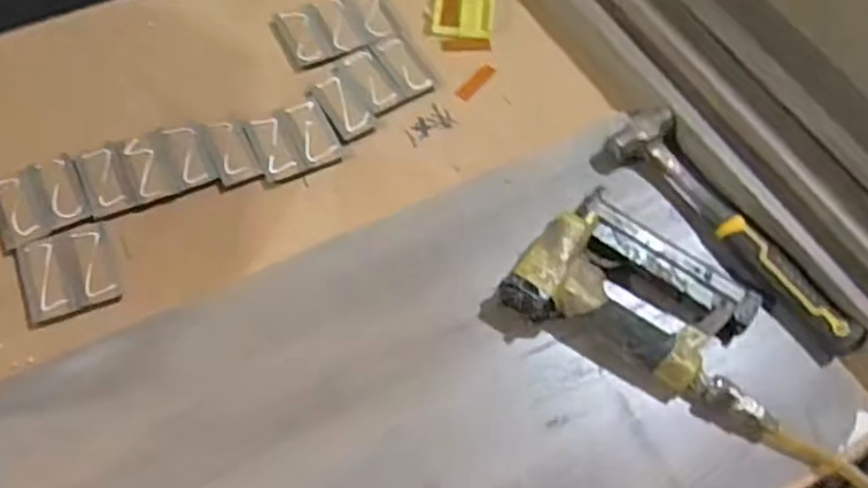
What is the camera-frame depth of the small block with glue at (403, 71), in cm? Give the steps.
Opposite edges: (384, 39), (425, 93)
Real size across the view ≈ 7.0 cm
Size in pixels = √((425 - 384)² + (93 - 39)²) = 68 px
Focal length ≈ 670 px
Distance = focal length · real size / size in pixels = 670 · 7.0 / 68 = 69.0 cm
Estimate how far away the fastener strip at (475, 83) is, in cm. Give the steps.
Opposite edges: (459, 98), (492, 66)
Real size across the view ≈ 4.8 cm
Size in pixels = √((492 - 459)² + (98 - 66)²) = 46 px
Distance = focal length · real size / size in pixels = 670 · 4.8 / 46 = 69.9 cm
